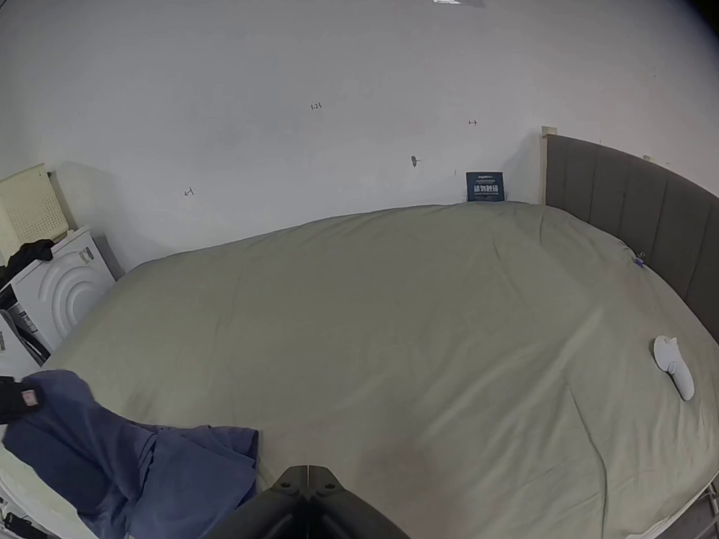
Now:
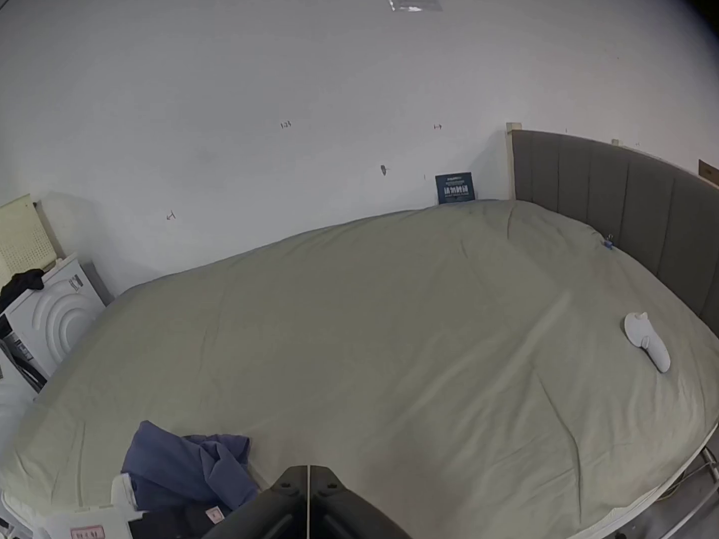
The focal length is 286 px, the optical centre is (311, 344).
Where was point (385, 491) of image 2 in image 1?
[412, 506]
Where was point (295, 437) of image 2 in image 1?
[315, 439]
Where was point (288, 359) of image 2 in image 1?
[309, 352]
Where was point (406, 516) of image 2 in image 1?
[432, 534]
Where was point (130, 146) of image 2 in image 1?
[151, 119]
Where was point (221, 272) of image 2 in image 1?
[239, 253]
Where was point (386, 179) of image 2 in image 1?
[416, 170]
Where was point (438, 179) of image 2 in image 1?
[469, 175]
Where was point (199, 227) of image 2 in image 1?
[217, 206]
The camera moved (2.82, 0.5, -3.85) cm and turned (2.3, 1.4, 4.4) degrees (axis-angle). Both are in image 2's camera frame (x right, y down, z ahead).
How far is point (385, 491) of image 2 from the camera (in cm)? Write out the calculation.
Match in image 1: (412, 506)
Lens distortion: too large to triangulate
Depth by eye: about 29.7 cm
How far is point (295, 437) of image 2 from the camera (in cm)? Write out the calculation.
Match in image 1: (315, 439)
Lens distortion: small
With the camera's turn undone = (315, 439) rotated by (-2.3, -1.4, -4.4) degrees = (316, 452)
Disparity in x = 316 - 295 = 21 px
Pixels from centre = 316 - 311 = 5 px
Depth = (focal length * move right - pixels from centre * move ahead) / disparity = (286 * 2.82 - 5 * (-3.85)) / 21 = (806.52 - (-19.25)) / 21 = 825.77 / 21 = 39.3 cm
